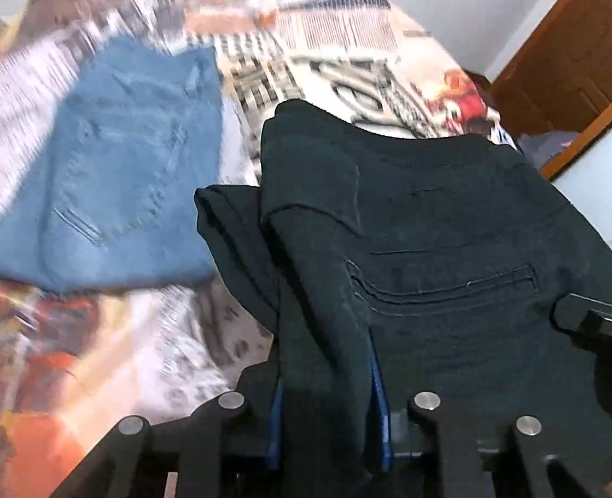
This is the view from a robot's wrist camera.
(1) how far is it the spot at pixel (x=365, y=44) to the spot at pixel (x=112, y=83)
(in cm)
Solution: Around 38.0 centimetres.
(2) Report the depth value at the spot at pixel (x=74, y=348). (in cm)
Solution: Around 21.0 centimetres.
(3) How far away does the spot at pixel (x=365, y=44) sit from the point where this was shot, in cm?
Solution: Around 46.4 centimetres.
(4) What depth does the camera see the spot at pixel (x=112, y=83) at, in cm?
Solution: Around 29.6 centimetres.
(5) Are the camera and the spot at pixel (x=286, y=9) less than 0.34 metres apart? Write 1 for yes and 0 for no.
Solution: 0
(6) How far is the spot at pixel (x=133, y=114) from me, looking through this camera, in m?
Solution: Around 0.299 metres.
